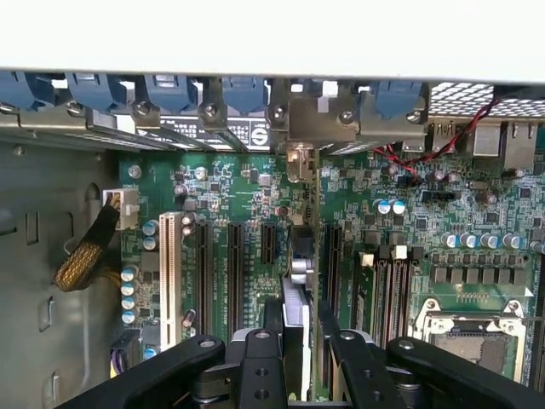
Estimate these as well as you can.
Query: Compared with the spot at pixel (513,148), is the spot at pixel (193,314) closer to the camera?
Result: No.
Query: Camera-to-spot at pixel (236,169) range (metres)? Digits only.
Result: 0.21
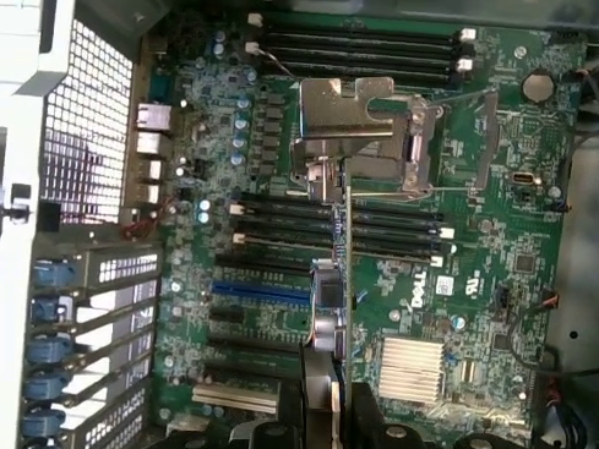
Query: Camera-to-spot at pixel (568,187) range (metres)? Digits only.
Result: 0.34
